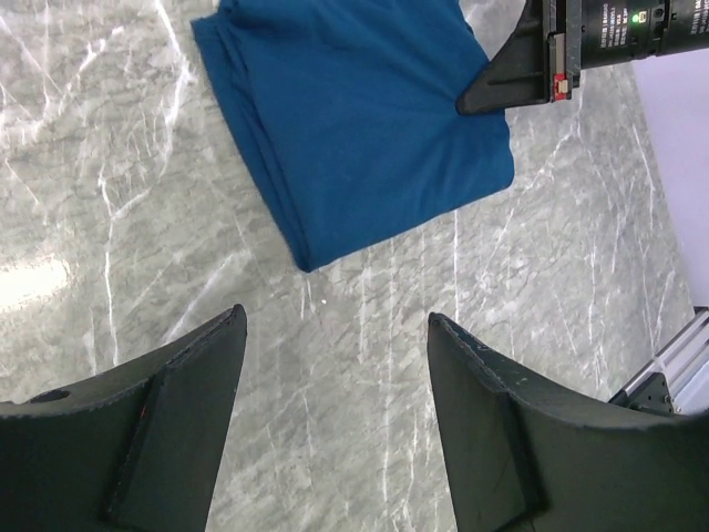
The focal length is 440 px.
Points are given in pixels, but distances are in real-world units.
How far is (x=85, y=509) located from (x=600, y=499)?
73 millimetres

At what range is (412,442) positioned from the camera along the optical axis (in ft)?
1.219

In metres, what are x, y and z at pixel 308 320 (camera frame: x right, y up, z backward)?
(-0.034, -0.040, -0.331)

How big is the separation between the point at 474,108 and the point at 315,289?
0.720 ft

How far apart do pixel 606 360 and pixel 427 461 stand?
296 mm

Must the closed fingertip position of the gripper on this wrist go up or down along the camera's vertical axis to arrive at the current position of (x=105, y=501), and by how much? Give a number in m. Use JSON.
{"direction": "down", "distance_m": 0.020}

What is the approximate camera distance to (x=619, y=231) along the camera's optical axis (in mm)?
568

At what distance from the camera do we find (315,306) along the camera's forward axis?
1.099 feet

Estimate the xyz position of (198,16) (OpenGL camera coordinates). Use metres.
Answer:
(-0.110, 0.180, -0.306)

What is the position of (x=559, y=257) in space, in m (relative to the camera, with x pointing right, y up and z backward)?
(0.238, 0.013, -0.497)

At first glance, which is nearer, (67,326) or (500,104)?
(67,326)

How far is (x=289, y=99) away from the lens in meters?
0.306

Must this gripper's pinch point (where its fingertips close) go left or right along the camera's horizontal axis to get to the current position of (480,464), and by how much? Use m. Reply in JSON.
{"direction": "right", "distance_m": 0.032}

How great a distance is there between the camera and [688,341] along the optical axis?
0.641m

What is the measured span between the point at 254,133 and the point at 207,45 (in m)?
0.069

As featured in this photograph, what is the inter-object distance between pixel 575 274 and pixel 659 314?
20.4 centimetres

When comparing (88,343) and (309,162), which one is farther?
(309,162)

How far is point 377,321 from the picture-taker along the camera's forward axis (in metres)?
0.363

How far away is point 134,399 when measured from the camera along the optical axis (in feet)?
0.248

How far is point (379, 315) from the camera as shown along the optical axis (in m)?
0.364

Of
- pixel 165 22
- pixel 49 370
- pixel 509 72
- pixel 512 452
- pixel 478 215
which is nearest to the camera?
pixel 512 452

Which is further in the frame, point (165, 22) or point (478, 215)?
point (478, 215)

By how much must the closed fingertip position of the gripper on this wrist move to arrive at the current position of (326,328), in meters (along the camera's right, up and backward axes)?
(-0.015, -0.029, -0.189)

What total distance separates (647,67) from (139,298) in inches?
28.66

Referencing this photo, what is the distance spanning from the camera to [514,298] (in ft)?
1.483

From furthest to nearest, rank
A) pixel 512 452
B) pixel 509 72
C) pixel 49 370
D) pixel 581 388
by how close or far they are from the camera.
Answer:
pixel 581 388
pixel 509 72
pixel 49 370
pixel 512 452

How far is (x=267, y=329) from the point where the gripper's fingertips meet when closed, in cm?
17.6
